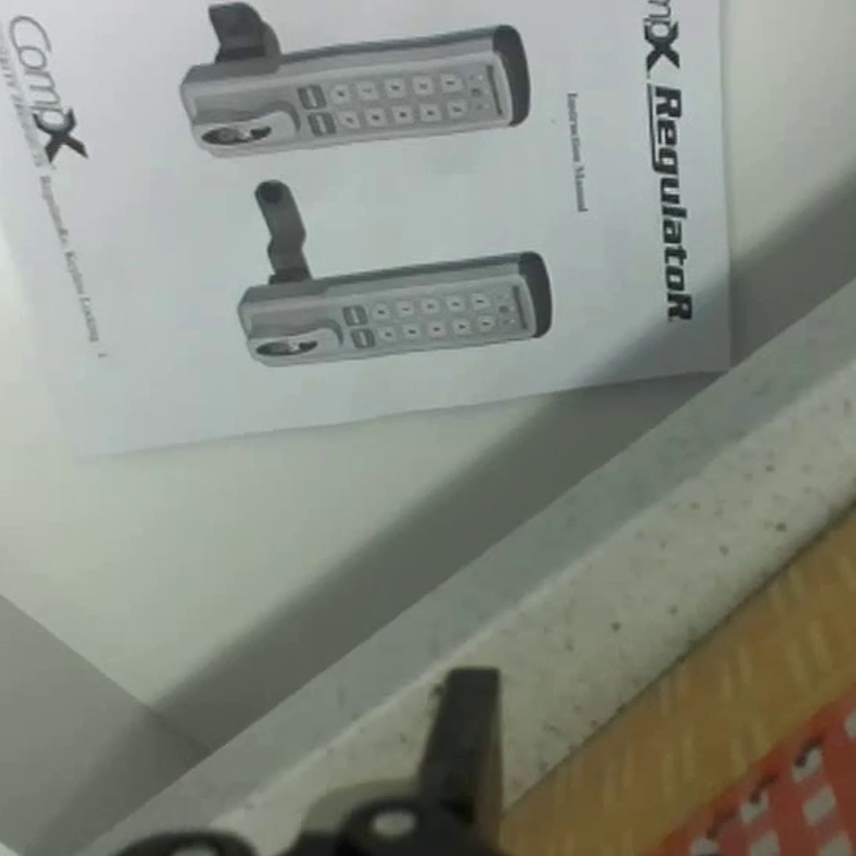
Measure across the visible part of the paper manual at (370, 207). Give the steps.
True span ≈ 20.8 cm
Edge pixels: (2, 221), (722, 195)
Span in pixels = √((722 − 2)² + (221 − 195)²) = 720 px
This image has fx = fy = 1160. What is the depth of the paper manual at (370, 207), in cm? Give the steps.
Distance from the camera = focal length × true span ÷ span in pixels = 1160 × 20.8 ÷ 720 = 33.5 cm
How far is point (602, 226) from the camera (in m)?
0.35
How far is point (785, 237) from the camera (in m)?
0.36
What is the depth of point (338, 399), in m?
0.36
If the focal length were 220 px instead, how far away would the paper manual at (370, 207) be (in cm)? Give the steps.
Distance from the camera = focal length × true span ÷ span in pixels = 220 × 20.8 ÷ 720 = 6.4 cm
